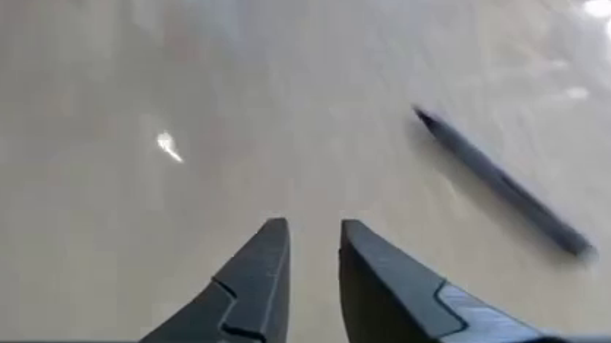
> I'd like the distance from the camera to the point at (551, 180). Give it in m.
0.211
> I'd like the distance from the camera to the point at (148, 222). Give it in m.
0.195
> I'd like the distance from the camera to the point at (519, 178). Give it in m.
0.211
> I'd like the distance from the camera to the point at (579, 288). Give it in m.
0.185
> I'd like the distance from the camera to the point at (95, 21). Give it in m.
0.263
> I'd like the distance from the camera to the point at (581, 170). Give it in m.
0.215
